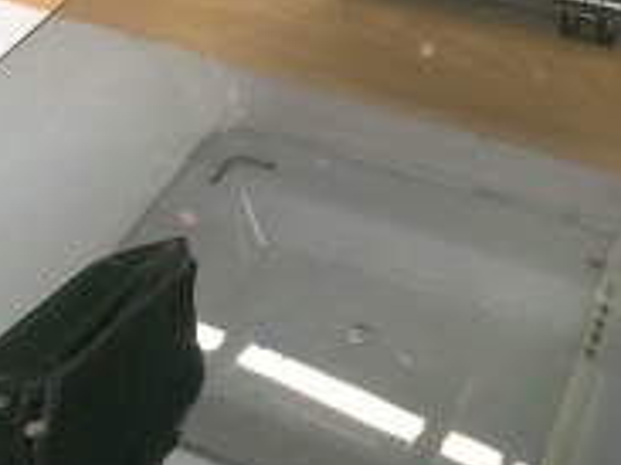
Q1. What distance is point (279, 151) from the camera at? Give it in mm. Just the number.
A1. 344

Q2. Estimate how far from the lens point (134, 140) is. Give it in mm. Just the number.
A2. 314

Q3. Estimate the true distance between point (374, 120) and point (354, 8). Give it in mm. Just the number.
A3. 77

Q4. What's the straight distance from point (378, 218) over to point (385, 453)? Give it in mm. Just the number.
A4. 102

Q5. Quick one: point (374, 120) nearer the lens than point (32, 334)?
A5. no

